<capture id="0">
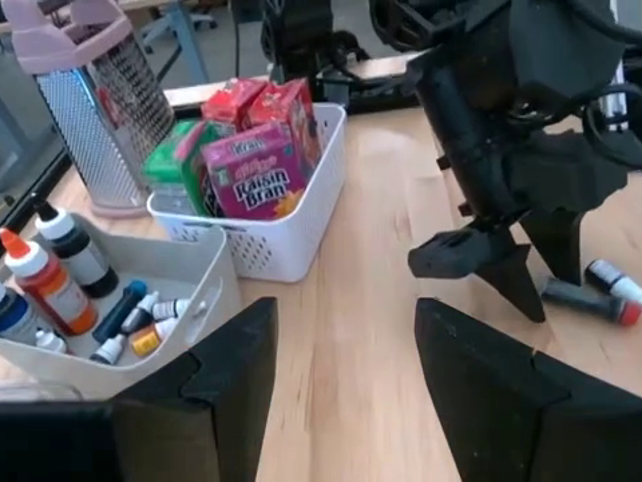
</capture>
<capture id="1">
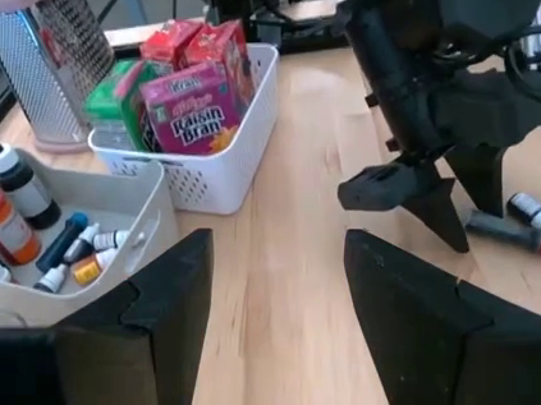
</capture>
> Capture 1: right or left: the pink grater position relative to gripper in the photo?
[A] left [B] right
A
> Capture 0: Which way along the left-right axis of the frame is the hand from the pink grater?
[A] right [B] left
A
